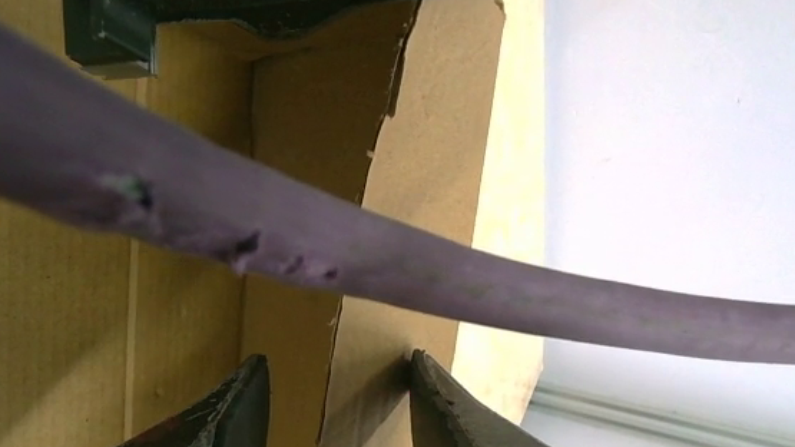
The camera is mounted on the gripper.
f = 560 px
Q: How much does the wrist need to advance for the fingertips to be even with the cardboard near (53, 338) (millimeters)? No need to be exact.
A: 7 mm.
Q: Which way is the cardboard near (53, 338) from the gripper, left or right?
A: Left.
